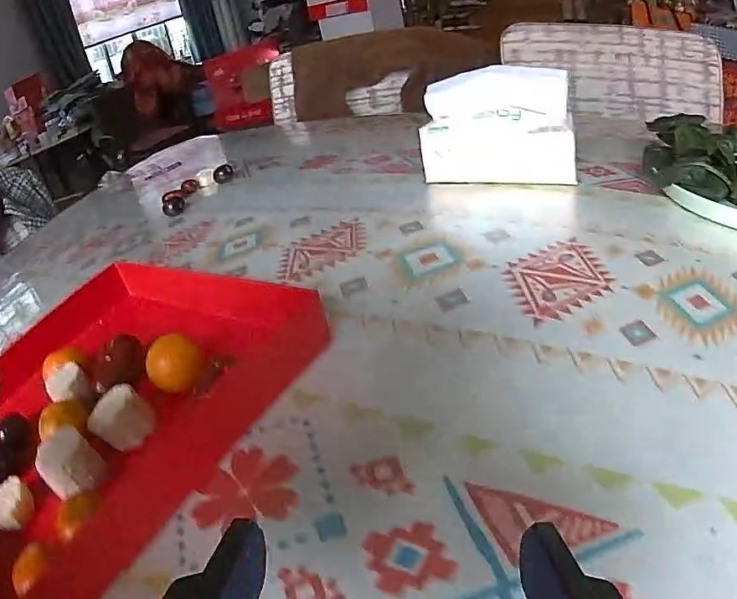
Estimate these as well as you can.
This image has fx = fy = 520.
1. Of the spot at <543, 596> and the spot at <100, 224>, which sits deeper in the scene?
The spot at <100, 224>
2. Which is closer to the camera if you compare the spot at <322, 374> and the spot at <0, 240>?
The spot at <322, 374>
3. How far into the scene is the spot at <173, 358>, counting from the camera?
269mm
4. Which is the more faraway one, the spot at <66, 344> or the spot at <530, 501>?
The spot at <66, 344>
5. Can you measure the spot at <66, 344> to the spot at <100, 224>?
349mm
